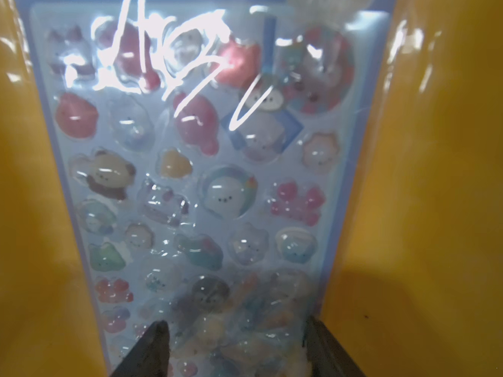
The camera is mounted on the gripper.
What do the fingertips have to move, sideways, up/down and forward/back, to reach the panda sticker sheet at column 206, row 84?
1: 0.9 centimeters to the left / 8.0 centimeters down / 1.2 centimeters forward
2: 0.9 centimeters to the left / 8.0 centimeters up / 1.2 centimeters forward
2
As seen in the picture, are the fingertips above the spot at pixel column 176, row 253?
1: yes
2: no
2
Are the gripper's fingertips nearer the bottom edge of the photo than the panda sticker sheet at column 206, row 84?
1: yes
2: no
1
